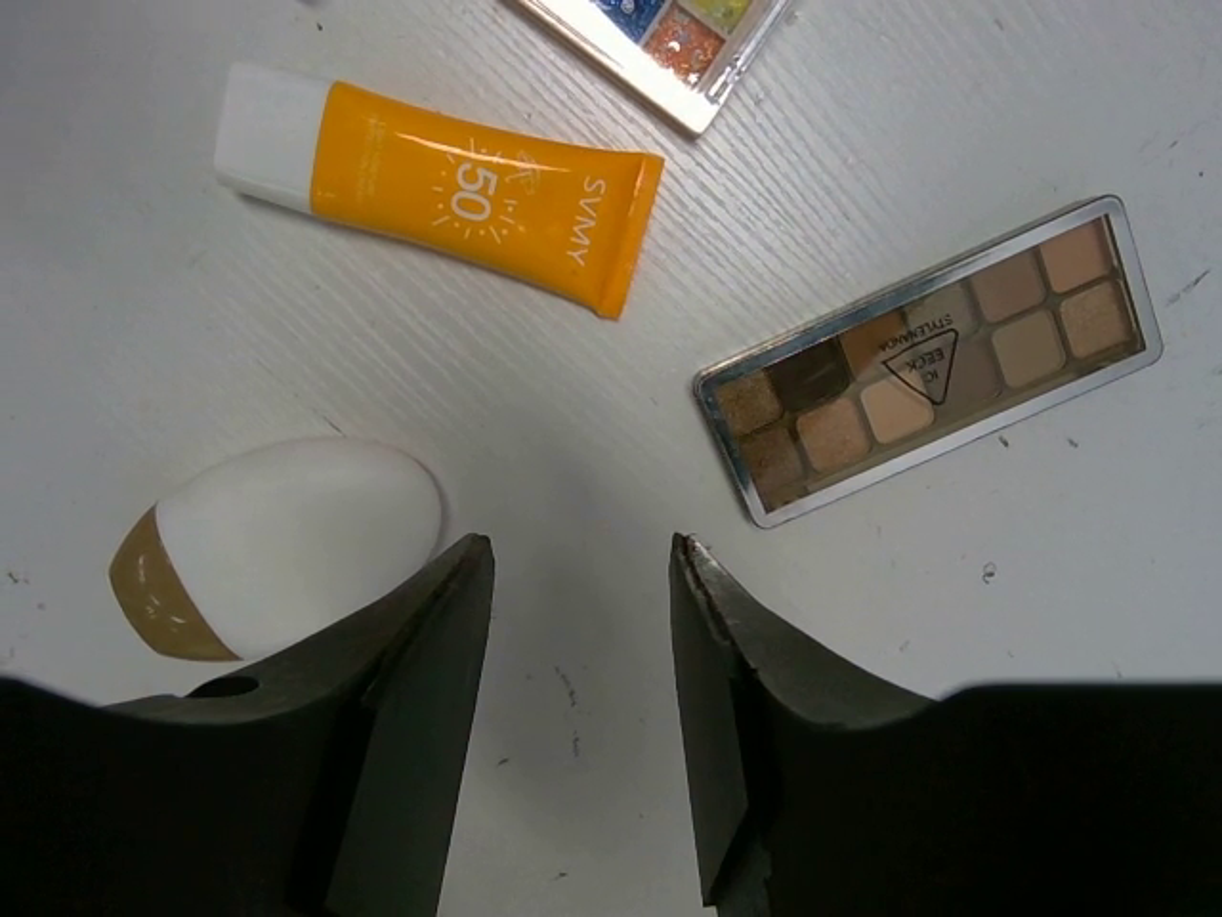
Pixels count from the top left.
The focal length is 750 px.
Does the brown palette at (x=1016, y=325) fit in 100 mm of space side to side? (Y/N)
Y
The brown palette at (x=1016, y=325), length end to end (mm)?
130 mm
Along the viewing direction, how far away is the brown palette at (x=1016, y=325) (mm)?
219 mm
